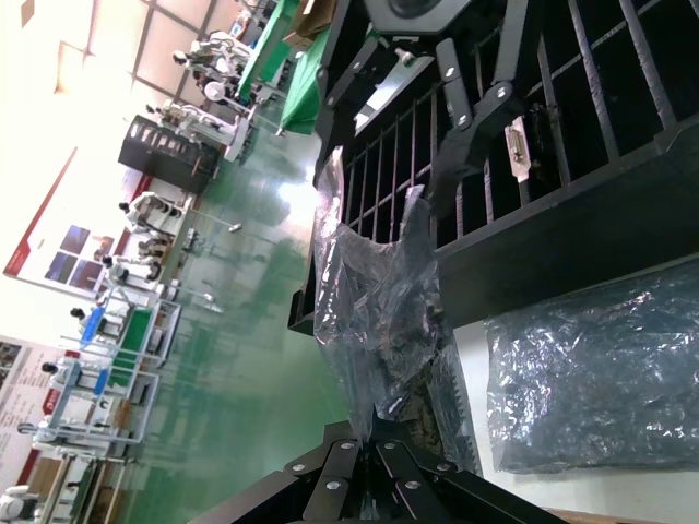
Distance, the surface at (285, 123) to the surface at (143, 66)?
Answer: 700.3 centimetres
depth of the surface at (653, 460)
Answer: 32.2 centimetres
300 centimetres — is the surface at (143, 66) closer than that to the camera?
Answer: no
